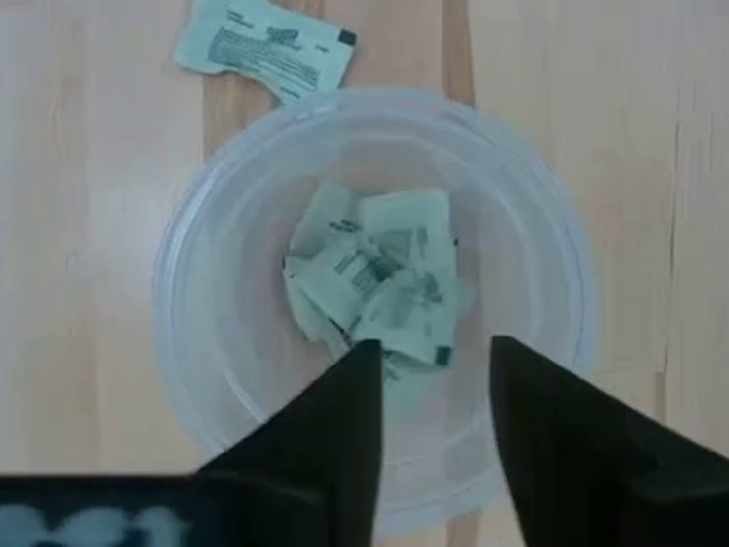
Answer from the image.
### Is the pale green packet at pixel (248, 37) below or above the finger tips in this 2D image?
above

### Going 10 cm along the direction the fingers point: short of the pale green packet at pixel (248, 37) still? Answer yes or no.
yes

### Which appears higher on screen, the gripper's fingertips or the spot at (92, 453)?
the gripper's fingertips

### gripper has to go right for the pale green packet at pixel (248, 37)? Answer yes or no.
no

